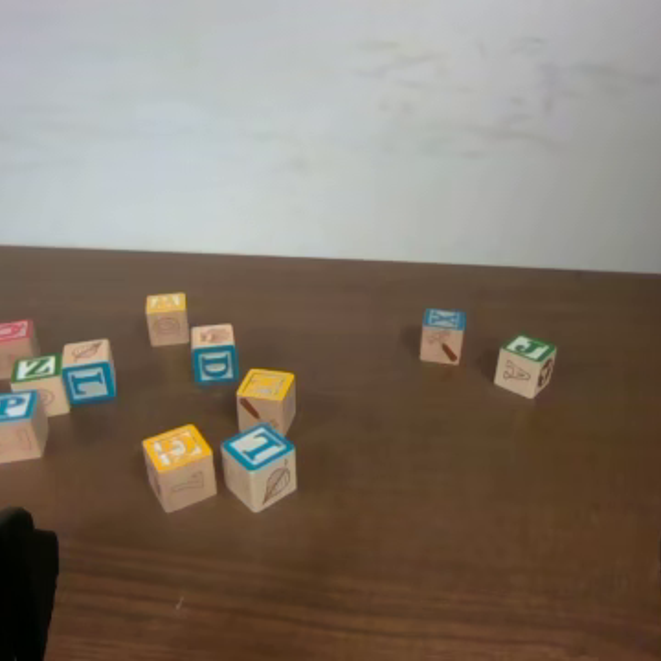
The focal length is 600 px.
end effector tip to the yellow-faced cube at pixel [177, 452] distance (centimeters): 24.6
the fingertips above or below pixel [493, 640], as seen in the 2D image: above
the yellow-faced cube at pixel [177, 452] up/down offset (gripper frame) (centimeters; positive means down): 12.5
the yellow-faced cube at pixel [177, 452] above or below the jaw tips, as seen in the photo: above
